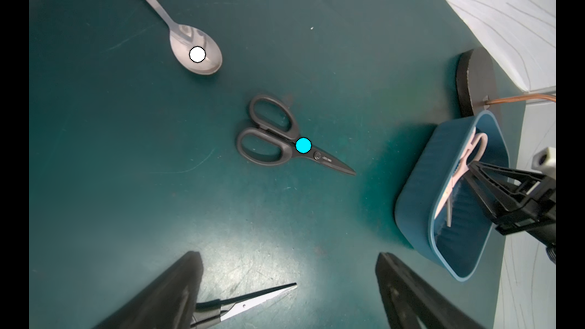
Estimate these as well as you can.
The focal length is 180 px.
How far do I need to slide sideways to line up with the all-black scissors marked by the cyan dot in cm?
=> right 1.6
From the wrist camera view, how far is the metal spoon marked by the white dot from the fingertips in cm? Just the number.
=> 17.4
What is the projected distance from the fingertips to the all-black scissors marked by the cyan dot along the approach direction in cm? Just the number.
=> 14.5
